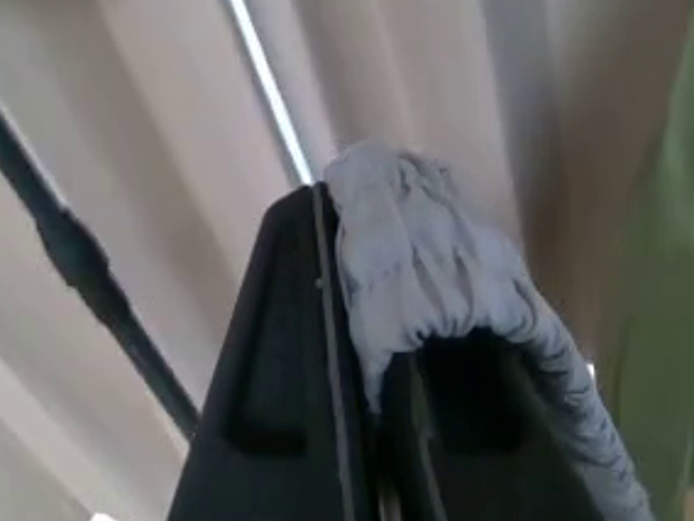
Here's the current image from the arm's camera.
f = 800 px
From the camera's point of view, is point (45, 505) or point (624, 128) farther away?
point (45, 505)
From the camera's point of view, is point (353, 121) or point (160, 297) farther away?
point (160, 297)
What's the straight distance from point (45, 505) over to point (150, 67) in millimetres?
approximately 779 mm
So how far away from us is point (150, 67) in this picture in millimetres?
approximately 685 mm
